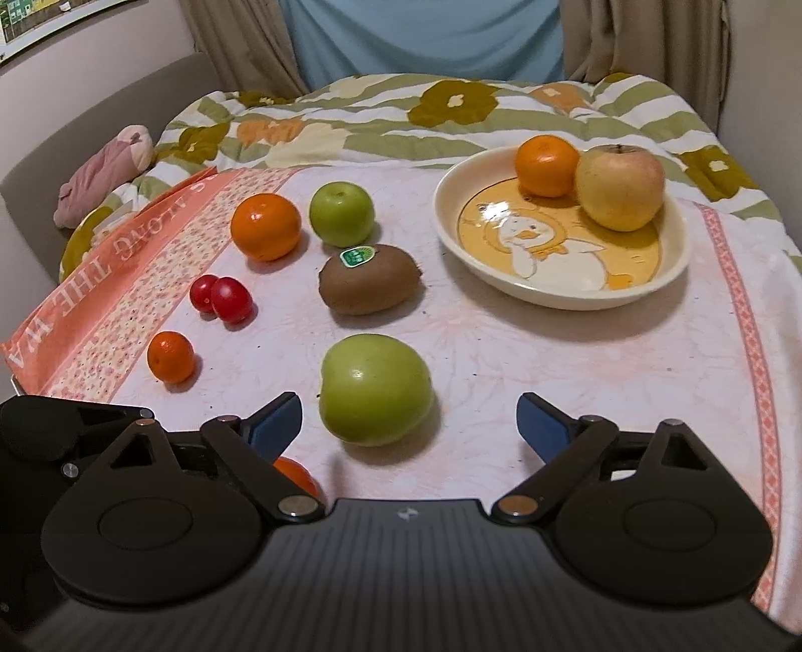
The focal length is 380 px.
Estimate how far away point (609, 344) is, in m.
0.20
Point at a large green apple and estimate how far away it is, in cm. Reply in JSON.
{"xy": [377, 392], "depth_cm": 16.1}
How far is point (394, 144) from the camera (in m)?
0.81
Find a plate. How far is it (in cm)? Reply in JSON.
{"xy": [539, 250], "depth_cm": 25.4}
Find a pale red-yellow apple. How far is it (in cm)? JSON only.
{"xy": [619, 179], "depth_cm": 21.4}
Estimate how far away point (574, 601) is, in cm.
3.4
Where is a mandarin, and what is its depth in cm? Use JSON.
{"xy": [547, 161], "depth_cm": 27.0}
